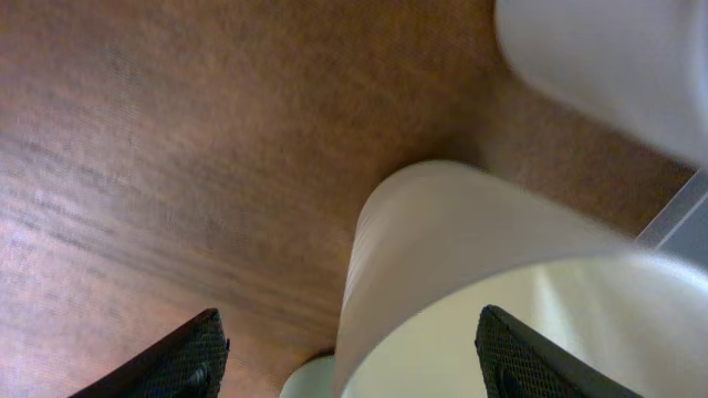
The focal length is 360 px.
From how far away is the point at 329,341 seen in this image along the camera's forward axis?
0.162 meters

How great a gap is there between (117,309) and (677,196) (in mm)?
234

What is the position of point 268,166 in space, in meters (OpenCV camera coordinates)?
(-0.032, -0.012, 0.132)

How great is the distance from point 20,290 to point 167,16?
0.426ft

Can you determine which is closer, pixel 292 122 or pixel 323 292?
pixel 292 122

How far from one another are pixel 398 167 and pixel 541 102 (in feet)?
0.181

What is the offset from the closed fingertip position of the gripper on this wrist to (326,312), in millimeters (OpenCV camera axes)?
(-12, 15, 61)

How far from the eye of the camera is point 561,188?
0.139m

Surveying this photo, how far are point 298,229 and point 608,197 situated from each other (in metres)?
0.123

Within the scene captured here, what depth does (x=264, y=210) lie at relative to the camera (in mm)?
138

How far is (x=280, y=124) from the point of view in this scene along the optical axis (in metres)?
0.127

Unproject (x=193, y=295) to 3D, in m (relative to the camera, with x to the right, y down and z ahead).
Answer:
(-0.069, 0.041, 0.152)

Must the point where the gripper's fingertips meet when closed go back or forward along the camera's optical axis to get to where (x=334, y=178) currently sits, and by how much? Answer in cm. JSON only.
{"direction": "forward", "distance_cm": 3.9}

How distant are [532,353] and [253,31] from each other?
117 millimetres

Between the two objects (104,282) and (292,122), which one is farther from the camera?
(104,282)

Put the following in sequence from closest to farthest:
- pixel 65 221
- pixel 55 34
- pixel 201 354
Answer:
pixel 201 354, pixel 55 34, pixel 65 221

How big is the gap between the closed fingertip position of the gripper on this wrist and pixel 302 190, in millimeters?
58

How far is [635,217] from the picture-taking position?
143 millimetres

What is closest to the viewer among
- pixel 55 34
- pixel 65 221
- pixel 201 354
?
pixel 201 354

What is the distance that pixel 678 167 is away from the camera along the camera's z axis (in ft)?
0.446

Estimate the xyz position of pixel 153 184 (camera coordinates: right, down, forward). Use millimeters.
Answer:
(-75, -6, 133)

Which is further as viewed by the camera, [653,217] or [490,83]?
[653,217]

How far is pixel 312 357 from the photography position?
0.166 metres

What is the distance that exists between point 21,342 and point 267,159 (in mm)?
143

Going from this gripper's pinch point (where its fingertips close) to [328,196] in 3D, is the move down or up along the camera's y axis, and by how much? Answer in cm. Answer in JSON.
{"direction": "up", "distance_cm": 3.5}

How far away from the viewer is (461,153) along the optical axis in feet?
0.433

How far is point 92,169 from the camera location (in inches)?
5.13
